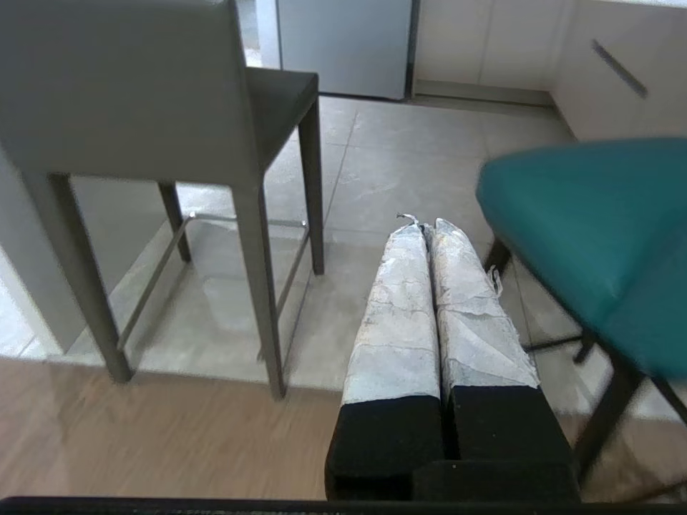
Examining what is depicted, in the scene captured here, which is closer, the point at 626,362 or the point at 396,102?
the point at 626,362

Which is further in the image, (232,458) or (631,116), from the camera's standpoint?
(631,116)

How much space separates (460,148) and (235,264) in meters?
1.121

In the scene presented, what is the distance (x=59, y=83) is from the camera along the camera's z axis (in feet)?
2.083

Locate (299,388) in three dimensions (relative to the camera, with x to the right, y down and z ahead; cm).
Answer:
(-9.6, 29.9, 106.9)

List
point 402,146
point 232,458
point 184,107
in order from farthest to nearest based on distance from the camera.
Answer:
point 402,146 > point 232,458 > point 184,107

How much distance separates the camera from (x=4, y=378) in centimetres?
109.4

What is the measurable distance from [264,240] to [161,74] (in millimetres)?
284

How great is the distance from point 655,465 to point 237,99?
105.1 centimetres

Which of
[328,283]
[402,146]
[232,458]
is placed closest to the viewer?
[232,458]

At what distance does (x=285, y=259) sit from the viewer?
1.421 metres

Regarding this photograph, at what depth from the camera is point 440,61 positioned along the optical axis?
2.301 metres

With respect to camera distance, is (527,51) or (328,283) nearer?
(328,283)

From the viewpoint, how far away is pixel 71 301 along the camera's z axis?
114.4 centimetres

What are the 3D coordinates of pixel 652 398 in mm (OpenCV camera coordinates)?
(729, 334, 1031)

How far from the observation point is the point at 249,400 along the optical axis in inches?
41.26

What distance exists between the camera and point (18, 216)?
97.1 centimetres

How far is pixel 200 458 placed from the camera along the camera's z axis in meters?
0.947

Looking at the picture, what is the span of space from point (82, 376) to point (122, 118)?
27.46 inches

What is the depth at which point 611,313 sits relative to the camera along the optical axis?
44.5 centimetres

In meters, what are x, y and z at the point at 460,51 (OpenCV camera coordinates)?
(0.576, -1.005, 2.251)

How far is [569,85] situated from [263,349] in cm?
180.6

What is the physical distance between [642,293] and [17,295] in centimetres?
112.2
